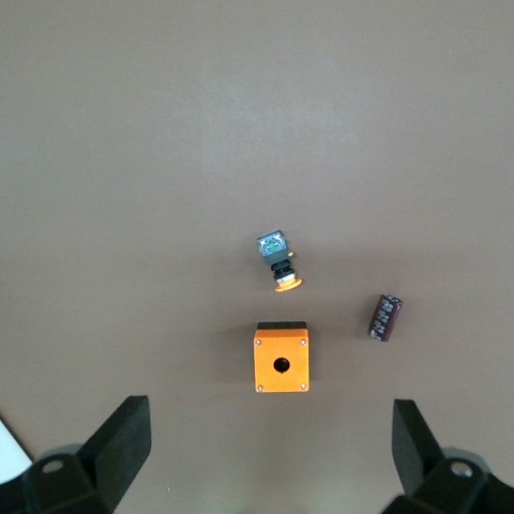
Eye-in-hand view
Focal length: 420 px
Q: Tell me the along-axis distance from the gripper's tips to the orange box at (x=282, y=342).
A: Roughly 37.2 centimeters
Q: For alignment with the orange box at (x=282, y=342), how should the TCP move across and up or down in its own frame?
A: Left 1.2 centimeters, then down 9.3 centimeters
